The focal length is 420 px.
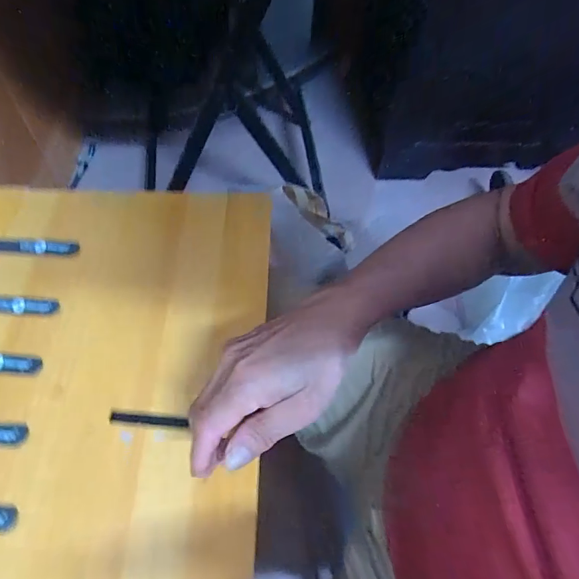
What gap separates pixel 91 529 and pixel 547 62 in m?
1.189

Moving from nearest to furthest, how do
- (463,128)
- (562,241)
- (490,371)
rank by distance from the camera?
(490,371) → (562,241) → (463,128)

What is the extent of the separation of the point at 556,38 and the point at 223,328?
989 mm

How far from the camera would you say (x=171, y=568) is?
296mm

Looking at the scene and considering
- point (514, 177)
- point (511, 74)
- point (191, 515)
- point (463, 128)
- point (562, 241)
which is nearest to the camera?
point (191, 515)

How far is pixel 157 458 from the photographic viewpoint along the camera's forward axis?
1.100 feet

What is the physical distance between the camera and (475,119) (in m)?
1.098

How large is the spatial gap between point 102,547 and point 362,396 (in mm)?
277

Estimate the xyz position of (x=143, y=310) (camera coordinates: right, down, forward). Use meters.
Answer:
(-0.147, 0.021, 0.406)

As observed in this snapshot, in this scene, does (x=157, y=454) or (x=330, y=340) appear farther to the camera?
(x=157, y=454)

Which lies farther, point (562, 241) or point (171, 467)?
point (562, 241)

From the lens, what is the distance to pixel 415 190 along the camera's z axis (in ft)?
4.079

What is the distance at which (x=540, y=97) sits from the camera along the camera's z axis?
1.063 metres

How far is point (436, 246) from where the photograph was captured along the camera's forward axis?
41.1 cm

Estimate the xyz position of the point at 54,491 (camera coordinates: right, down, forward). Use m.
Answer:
(-0.192, 0.165, 0.319)

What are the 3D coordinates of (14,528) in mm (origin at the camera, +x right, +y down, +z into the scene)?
(-217, 188, 303)

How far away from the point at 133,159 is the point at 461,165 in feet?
3.011

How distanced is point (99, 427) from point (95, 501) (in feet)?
0.192

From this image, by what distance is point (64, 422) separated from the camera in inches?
13.65

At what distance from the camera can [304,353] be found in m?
0.275

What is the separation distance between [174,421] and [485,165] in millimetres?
1149

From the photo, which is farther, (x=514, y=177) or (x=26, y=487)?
(x=514, y=177)

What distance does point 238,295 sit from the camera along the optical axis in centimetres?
43.0
